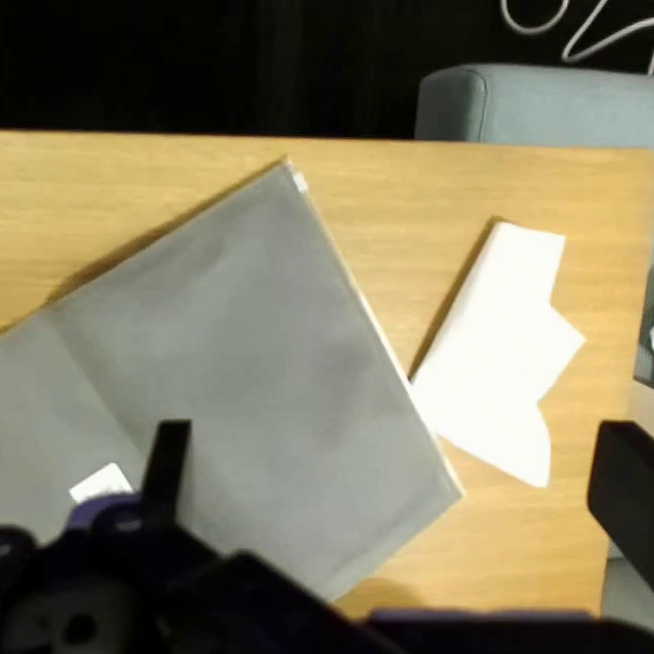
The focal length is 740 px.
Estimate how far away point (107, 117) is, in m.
1.099
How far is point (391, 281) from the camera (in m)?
0.475
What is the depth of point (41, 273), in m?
0.422
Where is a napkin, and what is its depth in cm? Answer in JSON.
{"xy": [507, 344], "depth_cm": 49.7}
